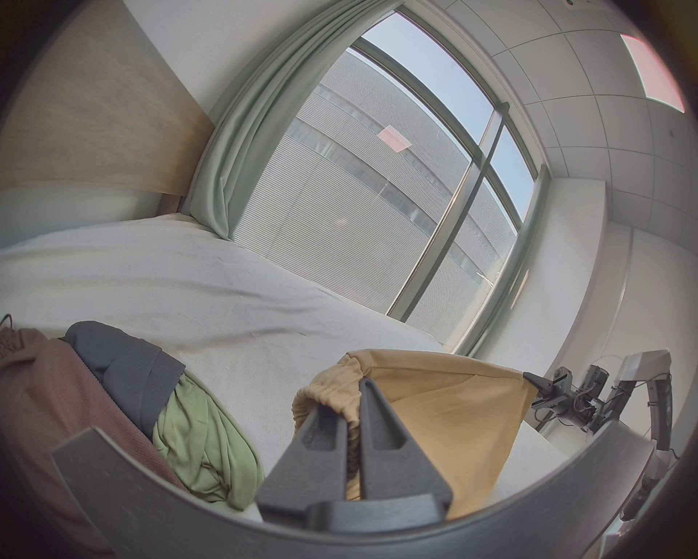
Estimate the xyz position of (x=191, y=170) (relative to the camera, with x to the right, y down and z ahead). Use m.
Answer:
(-0.753, -0.521, 0.652)

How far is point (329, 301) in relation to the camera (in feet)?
2.973

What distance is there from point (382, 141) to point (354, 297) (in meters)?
1.107

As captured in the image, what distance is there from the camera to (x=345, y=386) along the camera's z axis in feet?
0.224

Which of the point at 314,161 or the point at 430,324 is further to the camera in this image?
the point at 430,324

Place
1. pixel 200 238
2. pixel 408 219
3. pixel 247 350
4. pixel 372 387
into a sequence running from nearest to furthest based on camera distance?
pixel 372 387 → pixel 247 350 → pixel 200 238 → pixel 408 219

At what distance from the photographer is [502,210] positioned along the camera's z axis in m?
1.588

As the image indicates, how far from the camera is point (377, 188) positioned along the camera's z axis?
46.21 inches

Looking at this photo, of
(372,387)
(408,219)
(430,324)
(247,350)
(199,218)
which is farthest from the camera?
(430,324)

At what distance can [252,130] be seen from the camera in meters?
0.675

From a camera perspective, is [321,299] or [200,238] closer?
[200,238]

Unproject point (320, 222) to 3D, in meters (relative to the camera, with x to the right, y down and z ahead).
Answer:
(-0.171, -0.354, 1.117)

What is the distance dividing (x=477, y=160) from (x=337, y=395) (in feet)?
6.656

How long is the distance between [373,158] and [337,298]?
933 millimetres

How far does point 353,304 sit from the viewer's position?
3.608ft

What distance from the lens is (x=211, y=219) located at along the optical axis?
745mm

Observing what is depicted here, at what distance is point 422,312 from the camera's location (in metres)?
1.501

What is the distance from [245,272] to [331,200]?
0.717m

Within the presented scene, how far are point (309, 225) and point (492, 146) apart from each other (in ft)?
5.757

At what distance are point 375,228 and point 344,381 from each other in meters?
1.254

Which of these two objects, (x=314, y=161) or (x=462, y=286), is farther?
(x=462, y=286)

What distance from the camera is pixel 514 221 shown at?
5.603 feet

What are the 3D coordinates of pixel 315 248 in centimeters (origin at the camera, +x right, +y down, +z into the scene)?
(-20.6, -19.4, 115.0)
